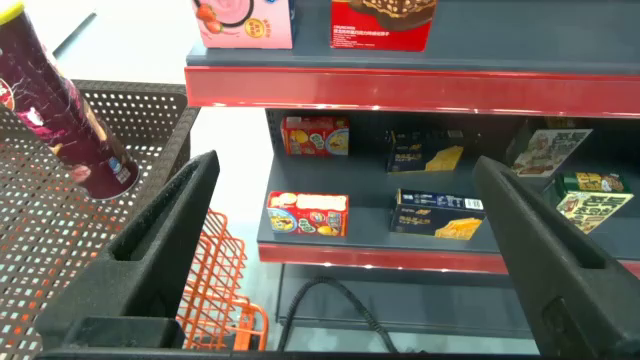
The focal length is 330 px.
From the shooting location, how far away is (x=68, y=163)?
313mm

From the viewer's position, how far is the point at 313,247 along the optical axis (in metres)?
0.610

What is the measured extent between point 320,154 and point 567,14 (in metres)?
0.466

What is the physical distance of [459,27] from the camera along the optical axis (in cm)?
34.4

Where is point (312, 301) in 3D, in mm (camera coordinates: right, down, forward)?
(-18, 302, 845)

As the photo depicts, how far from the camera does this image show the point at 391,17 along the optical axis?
28.8 centimetres

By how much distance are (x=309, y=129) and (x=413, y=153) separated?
8.44 inches

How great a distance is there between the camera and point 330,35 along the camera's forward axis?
12.64 inches

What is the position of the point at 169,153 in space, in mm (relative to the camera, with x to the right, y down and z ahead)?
(-141, -29, 307)

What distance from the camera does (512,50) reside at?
31.9 cm

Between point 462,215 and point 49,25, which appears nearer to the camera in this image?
point 462,215

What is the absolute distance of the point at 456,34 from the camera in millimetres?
333

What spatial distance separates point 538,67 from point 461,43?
7.3 cm

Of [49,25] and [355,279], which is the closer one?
[355,279]

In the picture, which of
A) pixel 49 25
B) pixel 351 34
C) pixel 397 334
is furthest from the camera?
pixel 49 25

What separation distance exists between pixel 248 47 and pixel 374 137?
421 millimetres

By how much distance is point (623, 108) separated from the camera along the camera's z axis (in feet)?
1.041
